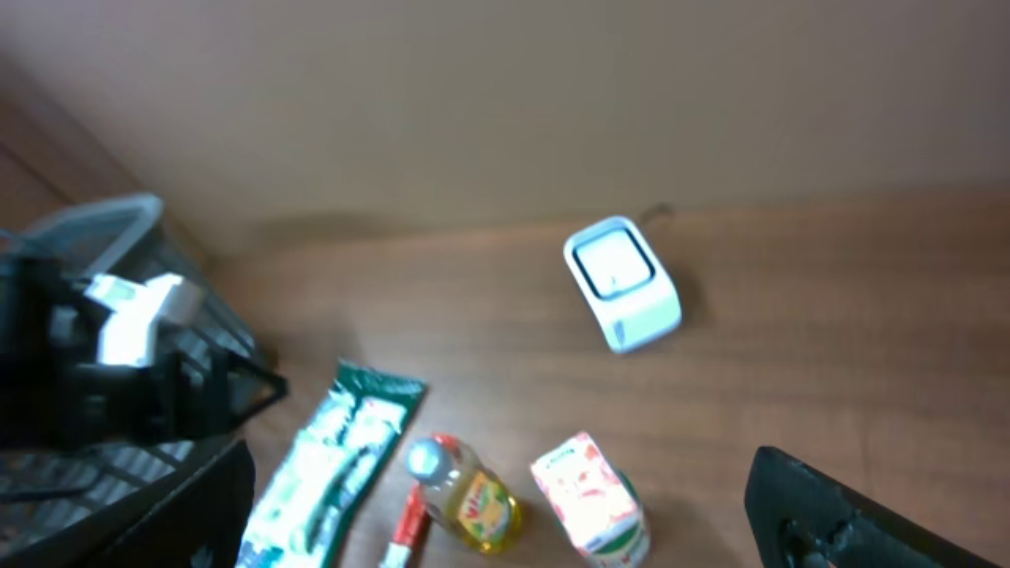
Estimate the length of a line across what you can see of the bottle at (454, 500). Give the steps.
True span ≈ 5.9 cm
Edges: (433, 520), (487, 469)
Span in pixels = √((487 − 433)² + (520 − 469)²) = 74 px
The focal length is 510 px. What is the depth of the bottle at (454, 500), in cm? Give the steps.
Distance = focal length × true span ÷ span in pixels = 510 × 5.9 ÷ 74 = 40.7 cm
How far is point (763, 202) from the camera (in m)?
0.651
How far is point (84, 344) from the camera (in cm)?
34.4
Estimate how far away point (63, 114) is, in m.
0.853
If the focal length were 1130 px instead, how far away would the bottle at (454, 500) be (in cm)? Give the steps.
Distance = focal length × true span ÷ span in pixels = 1130 × 5.9 ÷ 74 = 90.1 cm
